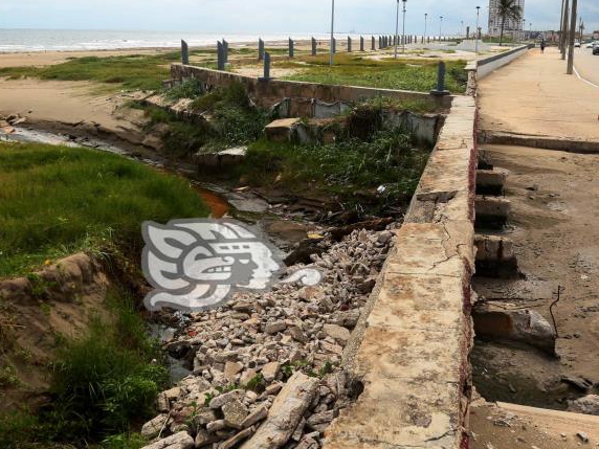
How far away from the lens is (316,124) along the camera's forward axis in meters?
12.1

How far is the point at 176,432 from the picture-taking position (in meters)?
3.69

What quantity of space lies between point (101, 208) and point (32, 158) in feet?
10.2

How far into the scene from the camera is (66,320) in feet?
16.3

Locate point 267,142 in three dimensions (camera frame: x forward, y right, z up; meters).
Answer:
(12.57, -0.64, 1.65)

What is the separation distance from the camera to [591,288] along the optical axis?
521 centimetres

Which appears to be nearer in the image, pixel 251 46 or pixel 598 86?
pixel 598 86

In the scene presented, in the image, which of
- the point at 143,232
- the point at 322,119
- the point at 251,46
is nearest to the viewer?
the point at 143,232

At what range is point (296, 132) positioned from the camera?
12270 mm

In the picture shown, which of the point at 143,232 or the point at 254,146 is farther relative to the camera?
the point at 254,146

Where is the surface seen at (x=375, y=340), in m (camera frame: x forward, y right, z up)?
(3.06, 0.38, -0.57)

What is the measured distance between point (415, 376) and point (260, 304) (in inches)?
131

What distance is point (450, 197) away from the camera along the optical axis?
5.86m

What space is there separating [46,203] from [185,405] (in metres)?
3.92

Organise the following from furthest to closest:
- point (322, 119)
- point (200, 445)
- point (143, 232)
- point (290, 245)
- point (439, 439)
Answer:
point (322, 119), point (290, 245), point (143, 232), point (200, 445), point (439, 439)

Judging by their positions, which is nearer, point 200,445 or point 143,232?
point 200,445

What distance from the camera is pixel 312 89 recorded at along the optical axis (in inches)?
529

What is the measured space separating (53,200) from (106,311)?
7.74ft

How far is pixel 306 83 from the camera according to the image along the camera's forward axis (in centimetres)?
1383

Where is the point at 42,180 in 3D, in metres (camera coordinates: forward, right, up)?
(8.21, -3.35, 0.57)

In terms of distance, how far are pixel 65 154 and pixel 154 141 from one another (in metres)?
6.32

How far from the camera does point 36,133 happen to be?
17730 mm

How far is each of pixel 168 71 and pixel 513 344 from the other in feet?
75.9
